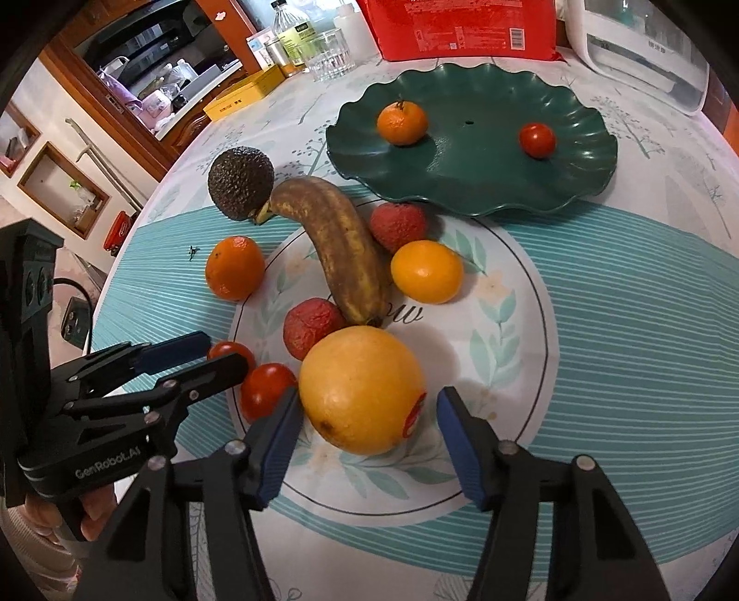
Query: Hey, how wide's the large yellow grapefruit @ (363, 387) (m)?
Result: That'd be about 0.047 meters.
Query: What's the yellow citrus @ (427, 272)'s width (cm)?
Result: That'd be about 3.6 centimeters.
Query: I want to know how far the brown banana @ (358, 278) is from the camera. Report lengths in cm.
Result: Maybe 13.6 centimeters.
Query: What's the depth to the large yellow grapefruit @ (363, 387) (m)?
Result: Depth: 0.096 meters.
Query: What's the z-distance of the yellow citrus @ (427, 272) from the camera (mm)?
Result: About 128 millimeters from the camera.
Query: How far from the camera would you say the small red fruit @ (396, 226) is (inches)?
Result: Maybe 5.6 inches.
